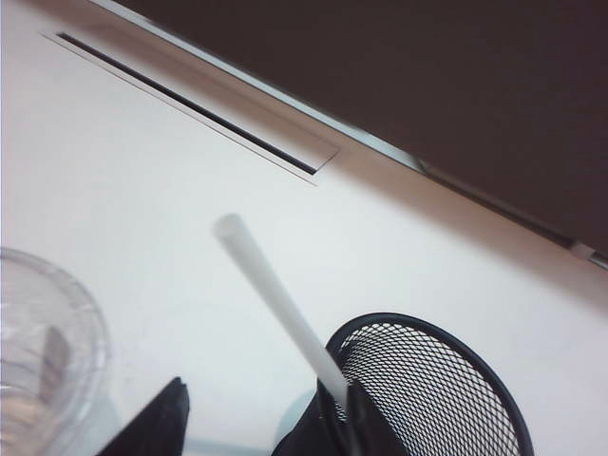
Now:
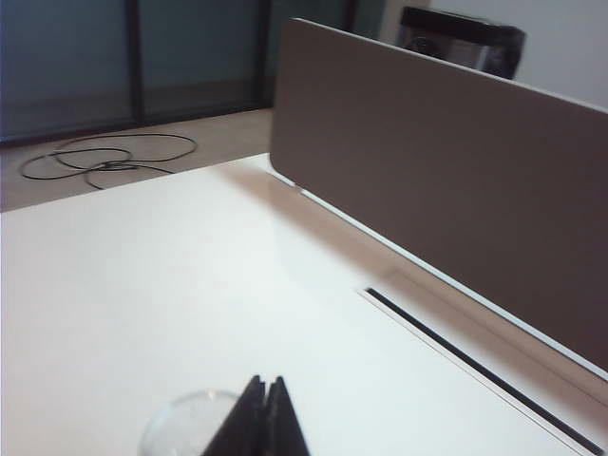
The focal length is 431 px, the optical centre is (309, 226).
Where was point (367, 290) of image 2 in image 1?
[58, 34]
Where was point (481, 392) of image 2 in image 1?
[187, 123]
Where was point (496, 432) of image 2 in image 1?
[195, 151]
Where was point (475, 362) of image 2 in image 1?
[189, 102]
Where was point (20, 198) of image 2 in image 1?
out of view
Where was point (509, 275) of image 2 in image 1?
[234, 12]
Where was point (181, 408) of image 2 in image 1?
out of view
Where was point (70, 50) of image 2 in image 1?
out of view
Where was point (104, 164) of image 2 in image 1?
out of view
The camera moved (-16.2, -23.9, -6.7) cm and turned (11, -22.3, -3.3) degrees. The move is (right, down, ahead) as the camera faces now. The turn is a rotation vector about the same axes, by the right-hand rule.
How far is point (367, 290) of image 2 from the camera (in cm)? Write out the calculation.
Same point in image 1: (58, 34)
Lens distortion: small
Corrected for the turn = (58, 34) rotated by (-11, 22.3, 3.3) degrees = (264, 137)
Shift in y = 137 - 290 = -153 px
Pixels from centre = 137 - 226 = -89 px
Depth = (focal length * move down - pixels from centre * move ahead) / shift = (431 * (-23.9) - (-89) * (-6.7)) / (-153) = (-10300.9 - 596.3) / (-153) = -10897.2 / (-153) = 71.2 cm
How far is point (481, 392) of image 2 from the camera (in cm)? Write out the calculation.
Same point in image 1: (187, 123)
Lens distortion: small
Corrected for the turn = (187, 123) rotated by (-11, 22.3, 3.3) degrees = (363, 209)
Shift in y = 209 - 392 = -183 px
Pixels from centre = 209 - 226 = -17 px
Depth = (focal length * move down - pixels from centre * move ahead) / shift = (431 * (-23.9) - (-17) * (-6.7)) / (-183) = (-10300.9 - 113.9) / (-183) = -10414.8 / (-183) = 56.9 cm
